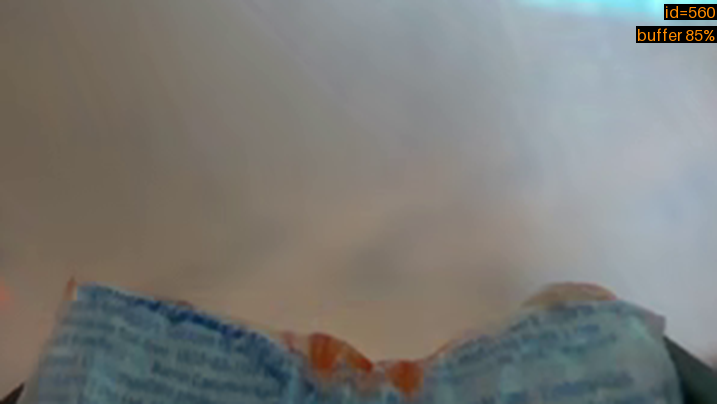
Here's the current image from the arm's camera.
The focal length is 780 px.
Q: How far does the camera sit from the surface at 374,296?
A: Around 27.7 centimeters.
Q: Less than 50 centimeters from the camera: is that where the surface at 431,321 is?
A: Yes
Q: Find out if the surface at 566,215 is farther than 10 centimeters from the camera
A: Yes
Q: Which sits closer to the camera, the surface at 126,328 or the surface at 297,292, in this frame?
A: The surface at 126,328 is nearer the lens.
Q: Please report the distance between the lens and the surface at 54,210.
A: It's roughly 22.3 centimeters from the lens.
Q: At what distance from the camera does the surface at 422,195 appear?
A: It's roughly 22.4 centimeters from the lens.
